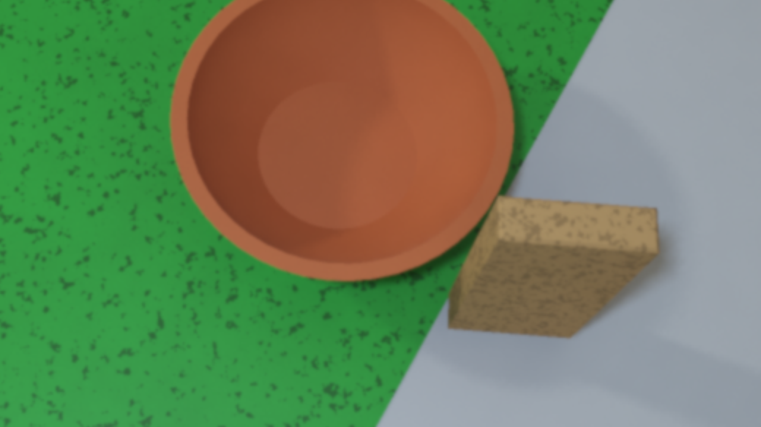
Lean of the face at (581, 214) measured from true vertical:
90°
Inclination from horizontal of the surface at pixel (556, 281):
90°
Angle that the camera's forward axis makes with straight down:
20°
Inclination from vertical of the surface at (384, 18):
31°
